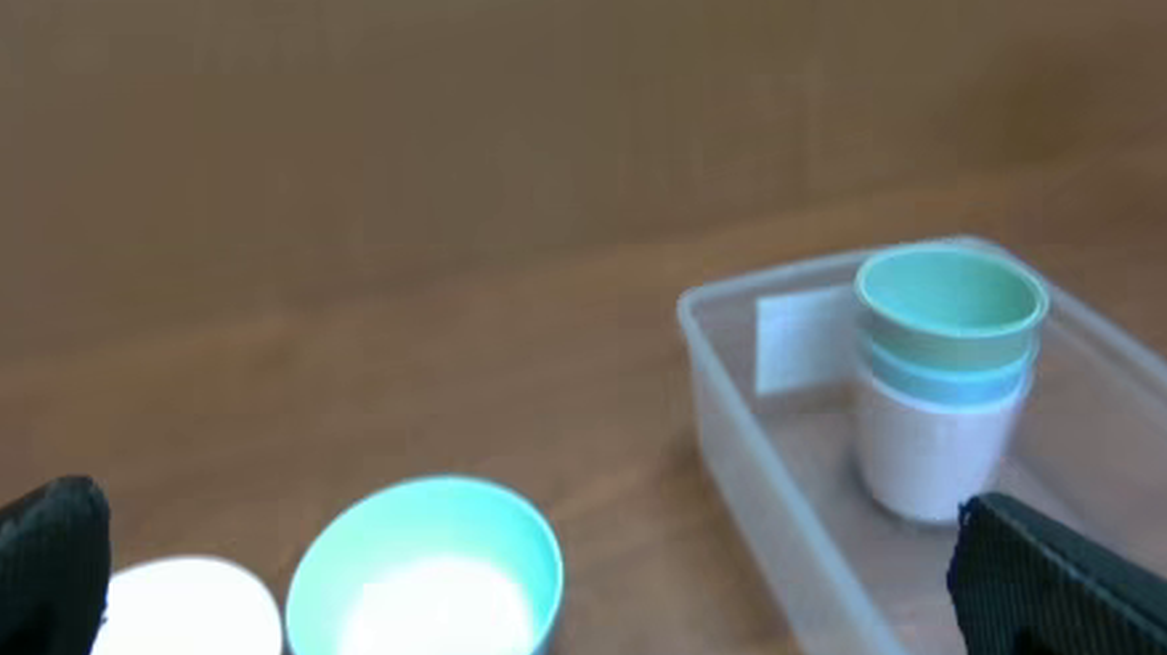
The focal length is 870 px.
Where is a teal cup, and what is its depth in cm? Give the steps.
Position in the image: (423, 597)
Endpoints: (293, 582), (560, 582)
Size in the image = 560 - 293 = 267 px
Physical size ~ 12.1 cm
Distance from the camera = focal length * physical size / size in the image = 870 * 12.1 / 267 = 39.4 cm
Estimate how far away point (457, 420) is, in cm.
53.6
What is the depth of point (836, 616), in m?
0.318
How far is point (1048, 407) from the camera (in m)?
0.442
